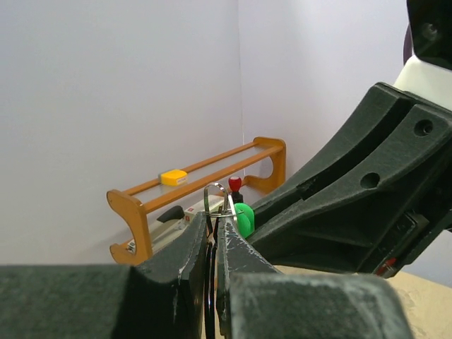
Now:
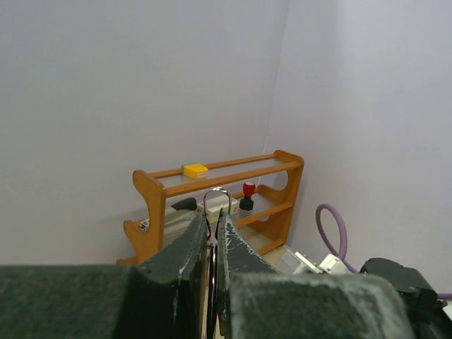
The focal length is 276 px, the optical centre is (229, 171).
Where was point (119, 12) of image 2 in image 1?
[51, 23]
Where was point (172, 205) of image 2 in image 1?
[158, 218]
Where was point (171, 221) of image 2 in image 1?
[159, 236]
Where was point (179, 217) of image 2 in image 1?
[167, 229]
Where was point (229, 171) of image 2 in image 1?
[210, 170]
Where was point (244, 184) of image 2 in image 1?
[229, 180]
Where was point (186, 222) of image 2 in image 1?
[176, 232]
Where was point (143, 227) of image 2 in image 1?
[131, 248]
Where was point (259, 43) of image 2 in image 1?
[214, 30]
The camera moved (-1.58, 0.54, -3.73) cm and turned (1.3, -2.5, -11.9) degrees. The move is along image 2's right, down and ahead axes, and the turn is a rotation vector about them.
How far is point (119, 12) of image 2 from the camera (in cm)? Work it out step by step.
Match in image 1: (51, 23)
Lens distortion: small
Without the rotation = (51, 23) rotated by (-1.3, 2.5, 11.9) degrees = (102, 3)
Parallax in x = 102 − 119 = -17 px
Pixels from centre = 102 − 229 = -127 px
Depth = (focal length × move right − pixels from centre × move ahead) ÷ parallax = (276 × (-1.58) − (-127) × (-3.73)) ÷ (-17) = (-436.08 − 473.71) ÷ (-17) = -909.79 ÷ (-17) = 53.5 cm
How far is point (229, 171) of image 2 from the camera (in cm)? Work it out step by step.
Match in image 1: (210, 170)
Lens distortion: small
Without the rotation = (210, 170) rotated by (-1.3, 2.5, 11.9) degrees = (222, 174)
Parallax in x = 222 − 229 = -7 px, too small to triangulate
Estimated depth ≈ 67.9 cm
